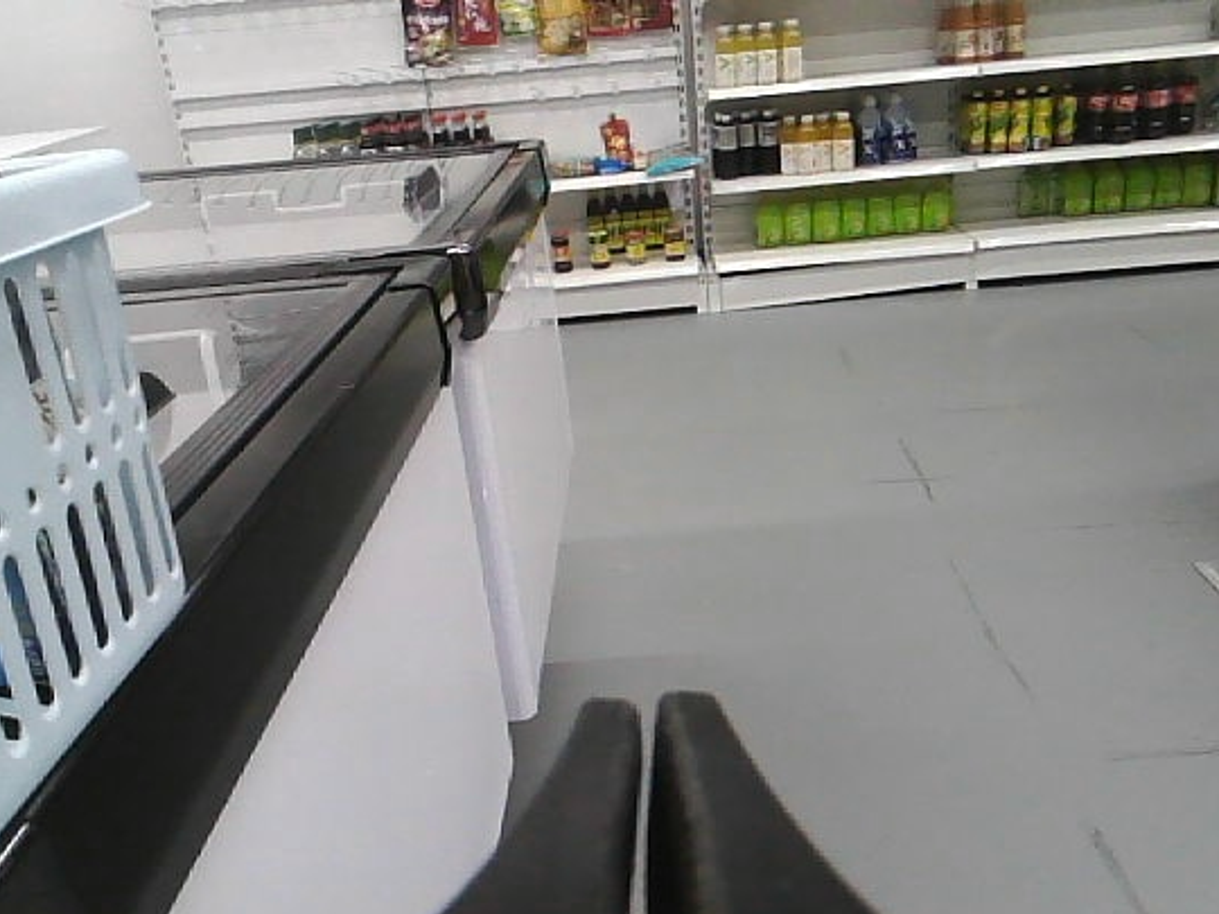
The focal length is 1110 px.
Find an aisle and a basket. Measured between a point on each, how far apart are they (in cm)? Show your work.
Aisle: at (908, 524), depth ≈ 228.3 cm
Basket: at (71, 574), depth ≈ 32.1 cm
Gap in the image plane ≈ 69.0 cm
Depth gap = 228.3 - 32.1 = 196.2 cm
Distance = sqrt(gap in the image plane^2 + depth gap^2) = sqrt(69.0^2 + 196.2^2) = 208.0 cm
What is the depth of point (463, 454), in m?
1.00
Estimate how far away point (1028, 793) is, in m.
1.52
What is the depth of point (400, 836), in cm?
70.0
